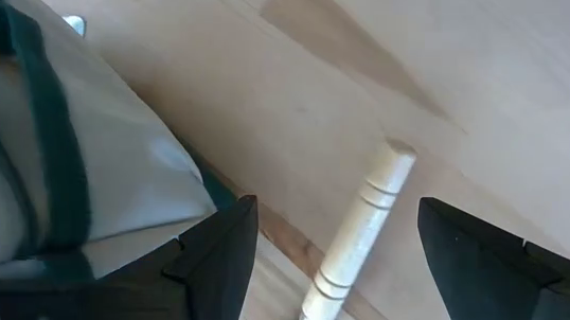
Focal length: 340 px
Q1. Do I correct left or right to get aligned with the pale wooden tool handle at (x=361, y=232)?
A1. Compared with the jaws, the pale wooden tool handle at (x=361, y=232) is off to the right.

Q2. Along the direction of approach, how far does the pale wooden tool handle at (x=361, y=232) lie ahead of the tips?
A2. The gripper's remaining advance to be level with the pale wooden tool handle at (x=361, y=232) is 3.6cm.

